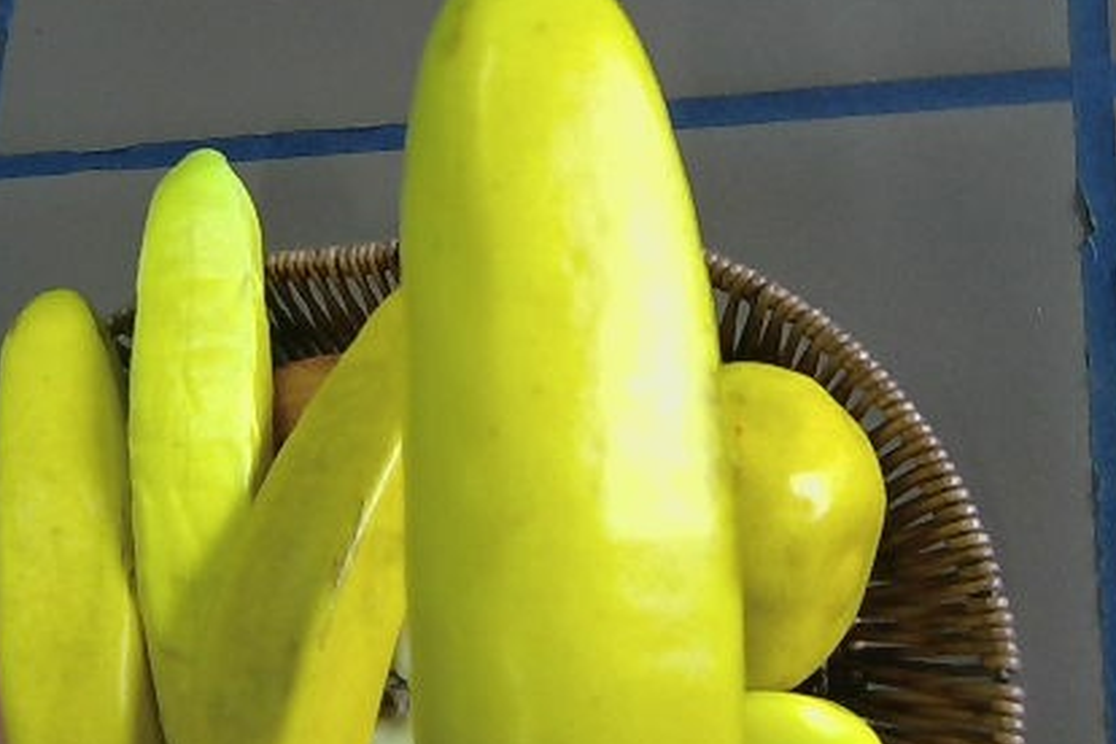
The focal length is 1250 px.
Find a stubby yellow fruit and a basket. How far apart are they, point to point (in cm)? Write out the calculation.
Stubby yellow fruit: pixel (810, 486), depth ~ 27.3 cm
Basket: pixel (925, 661), depth ~ 30.1 cm
Difference across the image ~ 6.0 cm
Depth difference = 30.1 - 27.3 = 2.8 cm
Distance = sqrt(difference across the image**2 + depth difference**2) = sqrt(6.0**2 + 2.8**2) = 6.6 cm
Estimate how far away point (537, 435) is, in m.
0.138
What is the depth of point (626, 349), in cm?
14.1
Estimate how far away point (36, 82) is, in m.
0.501
